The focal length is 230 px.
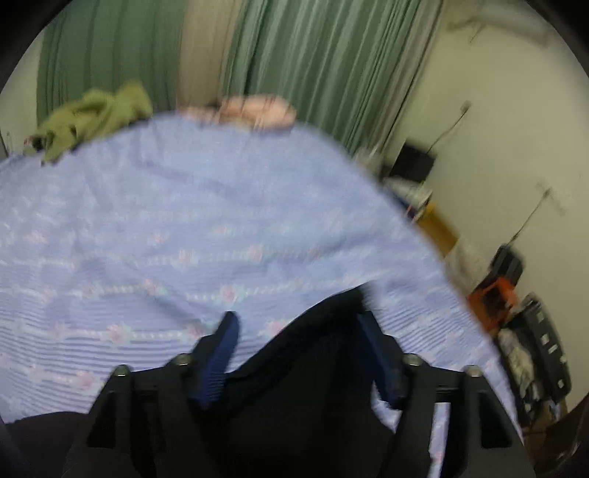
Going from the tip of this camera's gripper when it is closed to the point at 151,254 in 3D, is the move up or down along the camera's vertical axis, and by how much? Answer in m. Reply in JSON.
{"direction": "up", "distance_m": 0.034}

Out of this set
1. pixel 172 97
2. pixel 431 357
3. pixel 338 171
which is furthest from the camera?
pixel 172 97

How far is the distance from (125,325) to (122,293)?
38 millimetres

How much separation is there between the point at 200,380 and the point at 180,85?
1702 millimetres

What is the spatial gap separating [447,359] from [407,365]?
28.7 cm

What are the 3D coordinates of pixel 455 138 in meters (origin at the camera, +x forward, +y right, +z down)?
(1.436, 1.380, -1.004)

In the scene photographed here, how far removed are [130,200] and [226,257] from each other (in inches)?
8.51

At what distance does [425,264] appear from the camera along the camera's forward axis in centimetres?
40.6

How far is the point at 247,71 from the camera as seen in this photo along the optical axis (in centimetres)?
116.9

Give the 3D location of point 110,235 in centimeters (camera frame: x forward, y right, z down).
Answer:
(23.6, -26.2, -2.4)

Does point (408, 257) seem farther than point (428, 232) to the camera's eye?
No

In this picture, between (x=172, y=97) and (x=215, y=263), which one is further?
(x=172, y=97)

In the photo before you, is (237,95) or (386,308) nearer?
(386,308)

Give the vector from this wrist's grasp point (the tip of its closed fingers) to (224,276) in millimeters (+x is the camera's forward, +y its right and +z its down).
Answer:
(125, -86, -9)

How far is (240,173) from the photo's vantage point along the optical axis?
443 mm

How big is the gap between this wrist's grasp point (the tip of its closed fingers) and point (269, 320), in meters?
0.114

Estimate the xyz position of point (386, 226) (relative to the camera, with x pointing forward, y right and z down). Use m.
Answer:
(0.452, 0.187, -0.055)

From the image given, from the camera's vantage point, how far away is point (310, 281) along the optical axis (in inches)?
11.52

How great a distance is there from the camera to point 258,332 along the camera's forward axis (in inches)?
8.62

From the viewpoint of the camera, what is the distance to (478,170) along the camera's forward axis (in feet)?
4.321

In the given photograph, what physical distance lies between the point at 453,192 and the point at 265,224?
1.947 metres

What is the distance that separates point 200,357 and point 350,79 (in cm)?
197.8

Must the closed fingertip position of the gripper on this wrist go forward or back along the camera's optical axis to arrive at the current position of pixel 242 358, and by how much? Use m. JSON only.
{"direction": "forward", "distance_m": 0.063}

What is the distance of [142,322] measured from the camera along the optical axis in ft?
0.591

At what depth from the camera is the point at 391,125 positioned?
174.8 cm

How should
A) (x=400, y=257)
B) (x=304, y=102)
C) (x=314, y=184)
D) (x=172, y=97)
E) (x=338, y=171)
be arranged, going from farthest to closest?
(x=304, y=102) → (x=172, y=97) → (x=338, y=171) → (x=314, y=184) → (x=400, y=257)

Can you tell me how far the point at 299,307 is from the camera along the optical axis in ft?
0.848
